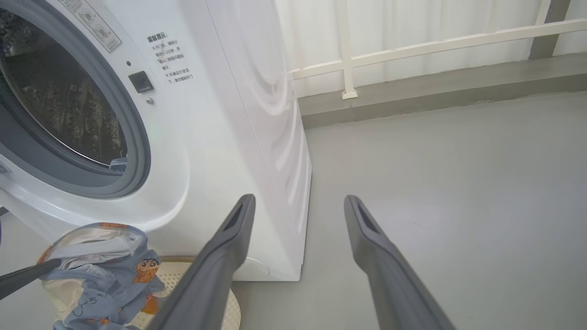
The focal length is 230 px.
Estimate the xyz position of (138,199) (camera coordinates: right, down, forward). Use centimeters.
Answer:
(-27.7, 3.0, 40.3)

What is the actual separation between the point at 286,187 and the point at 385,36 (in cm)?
93.1

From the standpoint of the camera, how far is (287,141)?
1.651 ft

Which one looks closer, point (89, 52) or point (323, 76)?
point (89, 52)

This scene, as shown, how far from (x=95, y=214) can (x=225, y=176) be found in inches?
13.58

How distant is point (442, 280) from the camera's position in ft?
1.457

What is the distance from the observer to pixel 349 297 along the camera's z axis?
1.524 ft

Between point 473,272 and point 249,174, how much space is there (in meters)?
0.483

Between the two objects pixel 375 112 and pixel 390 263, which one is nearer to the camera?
pixel 390 263

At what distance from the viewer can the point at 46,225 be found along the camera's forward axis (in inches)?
18.52

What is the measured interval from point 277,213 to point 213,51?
254 mm

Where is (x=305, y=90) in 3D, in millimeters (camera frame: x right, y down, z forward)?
(66, -493, 1191)

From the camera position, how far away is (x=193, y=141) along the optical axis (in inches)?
11.13

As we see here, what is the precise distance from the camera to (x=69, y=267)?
0.977 feet

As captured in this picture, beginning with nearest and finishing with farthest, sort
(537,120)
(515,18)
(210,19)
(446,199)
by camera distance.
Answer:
(210,19), (446,199), (537,120), (515,18)

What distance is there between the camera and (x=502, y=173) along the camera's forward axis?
0.608m

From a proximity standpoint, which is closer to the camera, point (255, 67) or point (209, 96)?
point (209, 96)

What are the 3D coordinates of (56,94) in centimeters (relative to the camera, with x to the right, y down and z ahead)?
(-57.6, -21.7, 52.2)

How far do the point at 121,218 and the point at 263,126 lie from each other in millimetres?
347

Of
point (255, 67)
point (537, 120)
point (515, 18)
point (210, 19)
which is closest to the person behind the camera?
point (210, 19)

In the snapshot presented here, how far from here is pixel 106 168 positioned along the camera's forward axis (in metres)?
0.469

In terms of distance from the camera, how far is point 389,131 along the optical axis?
919 millimetres

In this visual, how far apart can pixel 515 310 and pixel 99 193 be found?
2.541 ft
